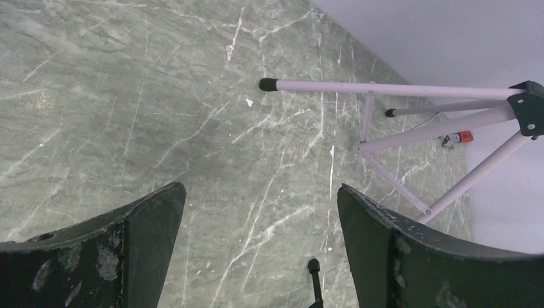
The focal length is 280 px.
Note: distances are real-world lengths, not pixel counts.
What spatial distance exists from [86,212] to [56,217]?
0.075 feet

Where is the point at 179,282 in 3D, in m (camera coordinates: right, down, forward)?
(-0.099, 0.136, 0.297)

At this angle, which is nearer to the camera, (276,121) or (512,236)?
(276,121)

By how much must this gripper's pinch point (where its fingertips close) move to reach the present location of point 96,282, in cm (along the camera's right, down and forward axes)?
(-4.2, 1.7, -7.4)

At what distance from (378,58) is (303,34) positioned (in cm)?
24.6

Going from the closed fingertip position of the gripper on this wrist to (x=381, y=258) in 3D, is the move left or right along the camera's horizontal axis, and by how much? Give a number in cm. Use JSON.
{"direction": "right", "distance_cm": 4.2}

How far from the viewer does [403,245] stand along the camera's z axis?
0.08 metres

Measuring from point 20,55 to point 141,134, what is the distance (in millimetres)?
123

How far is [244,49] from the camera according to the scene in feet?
1.36

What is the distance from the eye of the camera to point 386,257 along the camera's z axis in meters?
0.09

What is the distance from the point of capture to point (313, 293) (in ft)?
1.32

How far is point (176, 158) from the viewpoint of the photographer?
32.2 centimetres

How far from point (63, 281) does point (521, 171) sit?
1.07 m

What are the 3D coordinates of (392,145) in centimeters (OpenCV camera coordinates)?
(19.1, -1.5, 43.3)

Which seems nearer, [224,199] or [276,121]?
[224,199]

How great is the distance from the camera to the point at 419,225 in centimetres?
9.0

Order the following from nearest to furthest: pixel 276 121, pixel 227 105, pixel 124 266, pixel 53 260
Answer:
pixel 53 260 < pixel 124 266 < pixel 227 105 < pixel 276 121

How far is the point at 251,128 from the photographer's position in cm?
39.4

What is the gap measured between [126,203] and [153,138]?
0.07 metres

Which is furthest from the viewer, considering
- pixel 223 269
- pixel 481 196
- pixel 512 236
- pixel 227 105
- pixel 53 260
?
pixel 481 196

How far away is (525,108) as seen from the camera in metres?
0.29

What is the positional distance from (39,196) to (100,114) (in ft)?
0.31

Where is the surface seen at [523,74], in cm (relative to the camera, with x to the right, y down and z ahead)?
(60.6, -19.5, 66.0)

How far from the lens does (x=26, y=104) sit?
0.25m

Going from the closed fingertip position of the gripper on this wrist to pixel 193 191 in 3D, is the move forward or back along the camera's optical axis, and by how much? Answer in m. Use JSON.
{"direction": "forward", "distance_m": 0.177}

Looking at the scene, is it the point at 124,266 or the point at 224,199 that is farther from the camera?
the point at 224,199

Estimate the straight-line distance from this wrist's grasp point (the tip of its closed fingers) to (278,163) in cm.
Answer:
26.2
